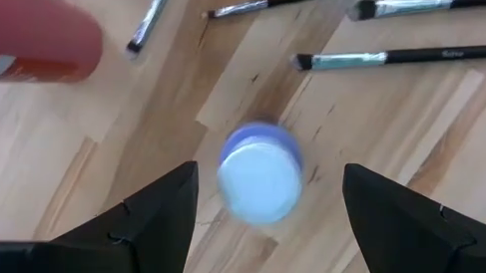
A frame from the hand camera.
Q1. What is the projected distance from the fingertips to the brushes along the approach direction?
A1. 8.9 centimeters.

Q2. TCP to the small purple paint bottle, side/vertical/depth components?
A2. Left: 0.4 centimeters, up: 0.6 centimeters, back: 0.4 centimeters.

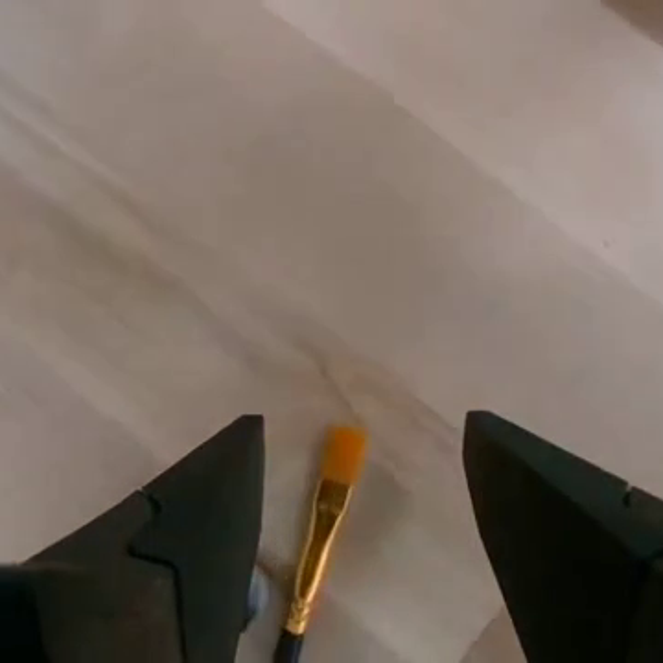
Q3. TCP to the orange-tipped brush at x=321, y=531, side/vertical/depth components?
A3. Left: 1.0 centimeters, down: 2.6 centimeters, forward: 0.5 centimeters.

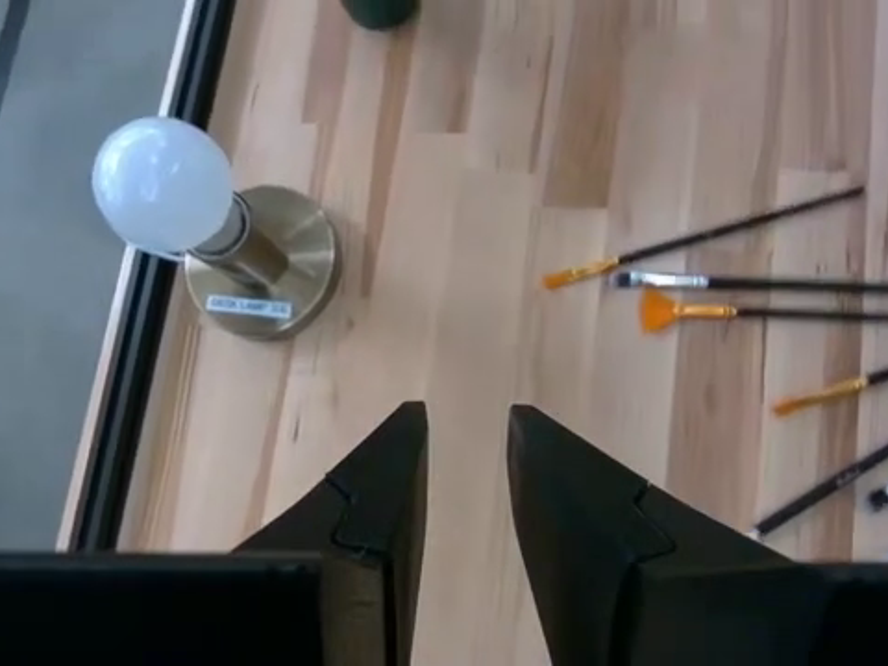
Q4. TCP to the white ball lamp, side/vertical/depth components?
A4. Left: 10.7 centimeters, up: 1.9 centimeters, forward: 16.3 centimeters.

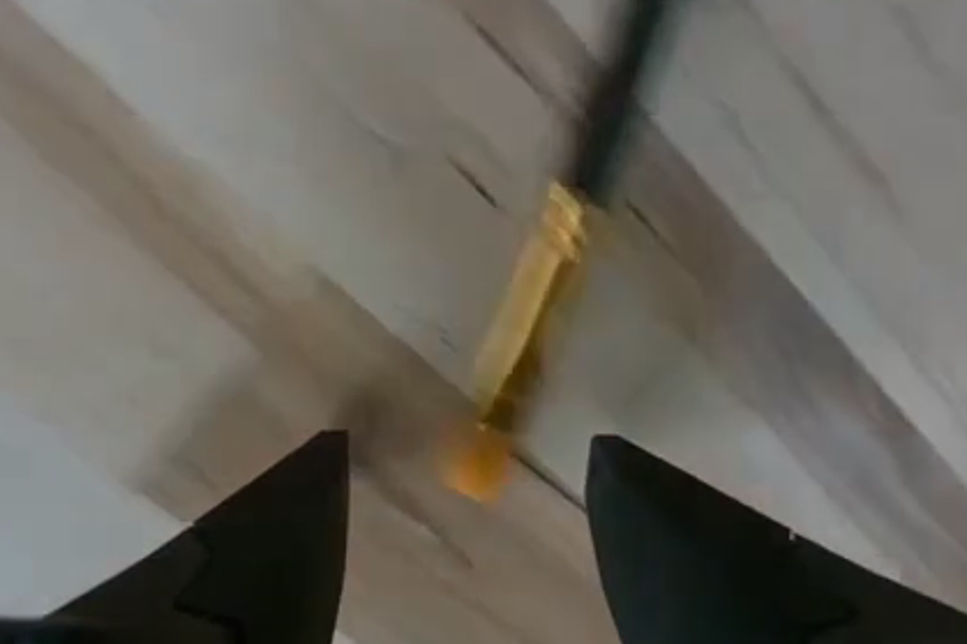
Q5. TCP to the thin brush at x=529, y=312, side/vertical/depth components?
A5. Right: 0.8 centimeters, up: 2.3 centimeters, forward: 0.9 centimeters.

